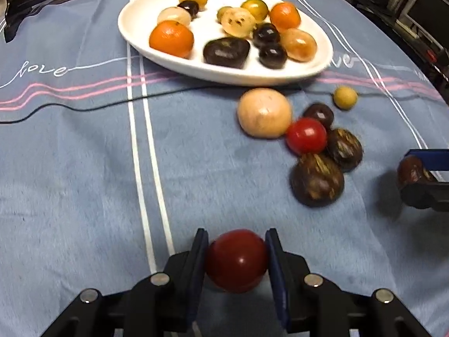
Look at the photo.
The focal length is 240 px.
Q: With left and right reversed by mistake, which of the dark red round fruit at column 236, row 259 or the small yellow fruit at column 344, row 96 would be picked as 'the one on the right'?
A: The dark red round fruit
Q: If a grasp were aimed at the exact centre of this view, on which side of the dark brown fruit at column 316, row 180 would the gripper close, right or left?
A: Left
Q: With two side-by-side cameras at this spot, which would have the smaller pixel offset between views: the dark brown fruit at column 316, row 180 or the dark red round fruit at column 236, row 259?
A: The dark brown fruit
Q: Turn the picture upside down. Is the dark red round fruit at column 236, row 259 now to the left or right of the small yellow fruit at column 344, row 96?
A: Right
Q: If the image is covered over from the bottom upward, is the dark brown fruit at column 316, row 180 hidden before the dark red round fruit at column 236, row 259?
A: No
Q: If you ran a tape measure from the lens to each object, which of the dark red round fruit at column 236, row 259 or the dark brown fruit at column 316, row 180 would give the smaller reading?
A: The dark red round fruit
